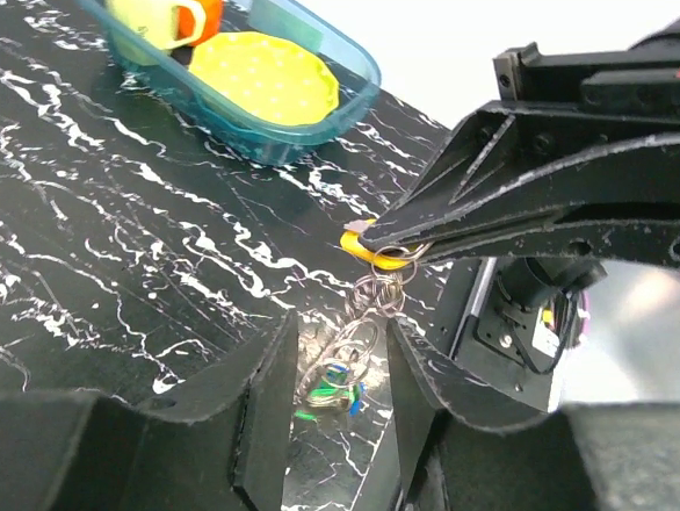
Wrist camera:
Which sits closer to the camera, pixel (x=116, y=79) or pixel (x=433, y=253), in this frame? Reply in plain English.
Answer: pixel (x=433, y=253)
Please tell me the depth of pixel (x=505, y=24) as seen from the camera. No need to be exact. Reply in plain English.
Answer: Around 647 mm.
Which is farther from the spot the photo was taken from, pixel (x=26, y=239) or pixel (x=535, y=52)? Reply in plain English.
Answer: The farther one is pixel (x=26, y=239).
